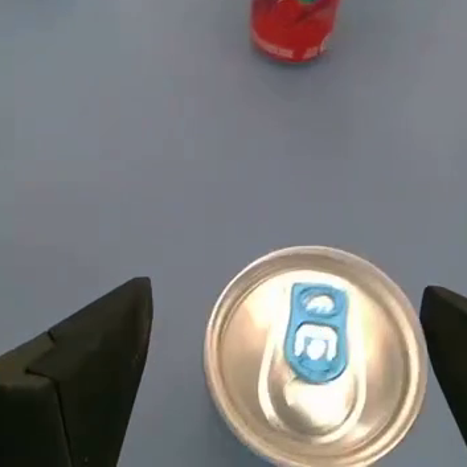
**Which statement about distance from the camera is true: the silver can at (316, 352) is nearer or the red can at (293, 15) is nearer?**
the silver can is nearer

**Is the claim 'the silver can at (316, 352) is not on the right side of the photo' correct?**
no

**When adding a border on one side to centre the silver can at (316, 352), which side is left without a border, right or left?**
left

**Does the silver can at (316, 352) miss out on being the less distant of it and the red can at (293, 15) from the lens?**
no

